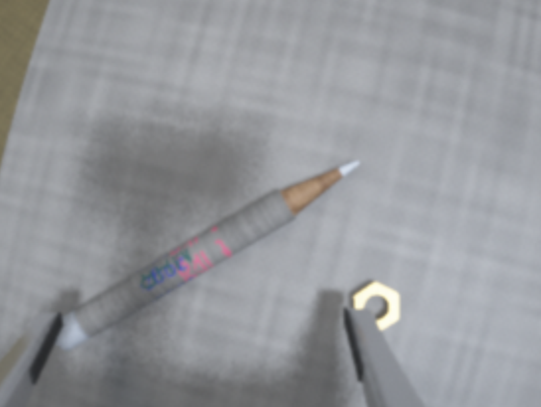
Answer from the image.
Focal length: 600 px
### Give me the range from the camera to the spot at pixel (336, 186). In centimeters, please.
18.5

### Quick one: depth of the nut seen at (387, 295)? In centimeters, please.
17.5

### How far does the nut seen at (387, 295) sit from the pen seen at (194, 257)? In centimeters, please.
5.9

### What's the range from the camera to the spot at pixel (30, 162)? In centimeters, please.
19.6

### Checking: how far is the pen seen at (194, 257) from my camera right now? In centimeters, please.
17.7

